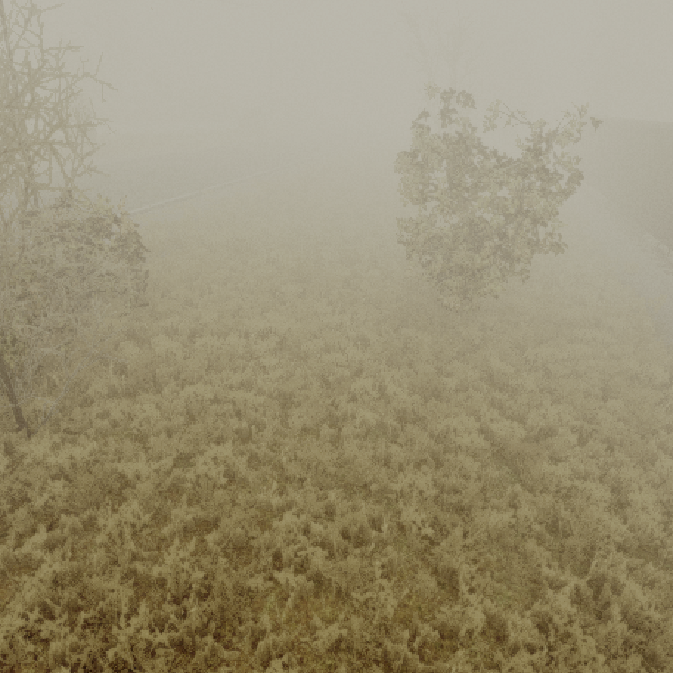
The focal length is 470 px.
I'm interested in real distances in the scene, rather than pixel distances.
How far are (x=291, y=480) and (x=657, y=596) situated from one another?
16.4 feet

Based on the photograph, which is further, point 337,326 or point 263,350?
point 337,326

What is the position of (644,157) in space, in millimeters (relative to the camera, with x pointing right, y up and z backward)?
(14035, 8179, -21810)

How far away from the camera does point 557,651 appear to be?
5.37 m

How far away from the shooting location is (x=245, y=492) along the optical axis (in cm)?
726

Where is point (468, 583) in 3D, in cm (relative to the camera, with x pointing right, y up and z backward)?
(171, -320, -609)

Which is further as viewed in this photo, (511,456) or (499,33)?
(499,33)

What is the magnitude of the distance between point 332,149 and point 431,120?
26.1 m

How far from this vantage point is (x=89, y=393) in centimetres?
850

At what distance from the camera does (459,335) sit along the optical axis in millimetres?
12636

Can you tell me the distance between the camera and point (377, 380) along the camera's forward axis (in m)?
9.97

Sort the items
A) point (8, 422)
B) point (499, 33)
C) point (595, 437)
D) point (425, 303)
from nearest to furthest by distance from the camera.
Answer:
point (8, 422) → point (595, 437) → point (425, 303) → point (499, 33)

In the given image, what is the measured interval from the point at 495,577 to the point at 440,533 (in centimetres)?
89

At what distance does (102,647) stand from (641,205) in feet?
79.1

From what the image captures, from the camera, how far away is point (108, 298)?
11684mm

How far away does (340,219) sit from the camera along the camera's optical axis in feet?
69.1

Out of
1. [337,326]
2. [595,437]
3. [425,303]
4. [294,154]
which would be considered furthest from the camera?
[294,154]

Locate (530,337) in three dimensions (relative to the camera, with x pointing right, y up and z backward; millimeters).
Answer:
(4927, -22, -12058)

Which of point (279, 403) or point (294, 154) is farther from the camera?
point (294, 154)

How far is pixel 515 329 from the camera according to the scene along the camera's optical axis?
12.3 m

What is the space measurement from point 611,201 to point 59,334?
26.1 m

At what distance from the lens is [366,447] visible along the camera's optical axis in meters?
8.27
